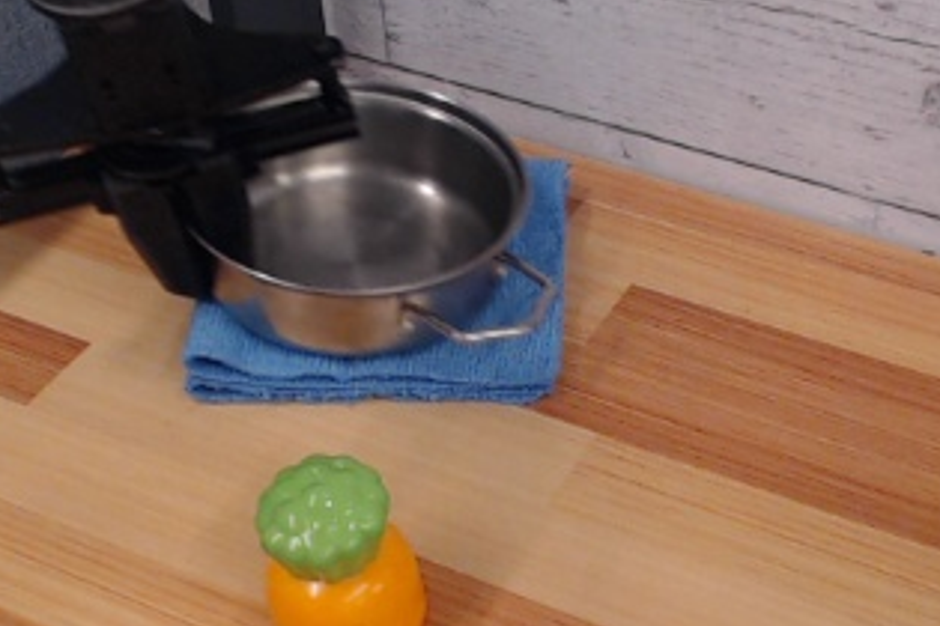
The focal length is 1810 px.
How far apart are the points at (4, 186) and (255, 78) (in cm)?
7.3
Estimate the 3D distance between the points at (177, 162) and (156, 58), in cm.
4.2
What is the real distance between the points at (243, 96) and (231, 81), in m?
0.005
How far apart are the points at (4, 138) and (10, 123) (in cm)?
0.5
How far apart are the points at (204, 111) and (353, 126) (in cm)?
4.4
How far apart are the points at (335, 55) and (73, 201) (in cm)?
8.2
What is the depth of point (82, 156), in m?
0.485
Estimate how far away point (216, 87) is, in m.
0.470
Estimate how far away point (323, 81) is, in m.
0.482
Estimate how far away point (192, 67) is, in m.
0.456
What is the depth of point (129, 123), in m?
0.463
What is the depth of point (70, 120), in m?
0.467
